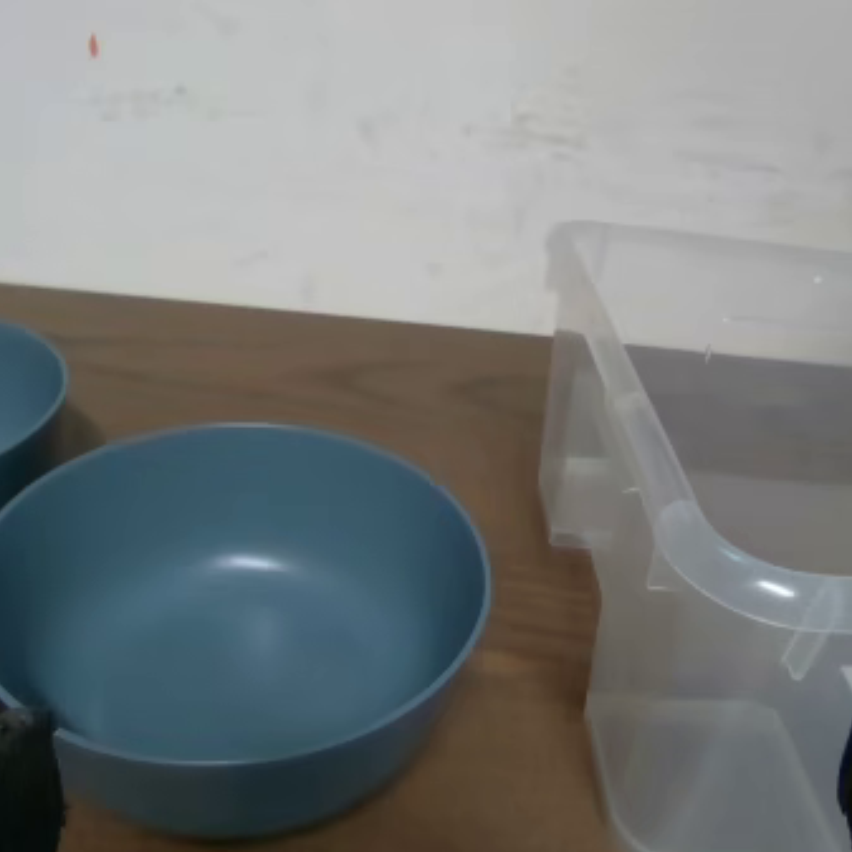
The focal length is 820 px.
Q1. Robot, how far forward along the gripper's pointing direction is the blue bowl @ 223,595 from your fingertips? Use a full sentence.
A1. Depth-wise, along the approach, the blue bowl @ 223,595 lies in front of the fingers by 0.21 metres.

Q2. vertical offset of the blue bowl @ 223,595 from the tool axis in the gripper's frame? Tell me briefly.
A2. The gripper should go 0.13 metres down.

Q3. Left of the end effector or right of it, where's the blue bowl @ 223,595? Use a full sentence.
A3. Horizontally, the blue bowl @ 223,595 is offset from the gripper to the left.

